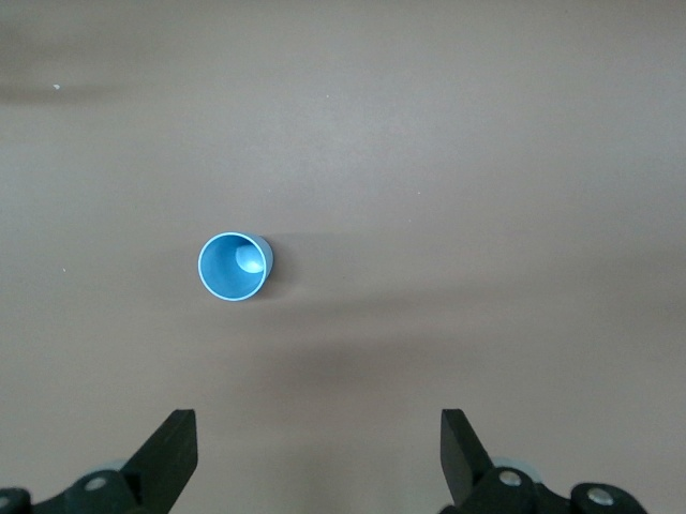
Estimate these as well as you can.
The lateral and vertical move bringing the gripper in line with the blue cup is 141 millimeters left and 29 millimeters up.
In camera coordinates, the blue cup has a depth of 575 millimeters.
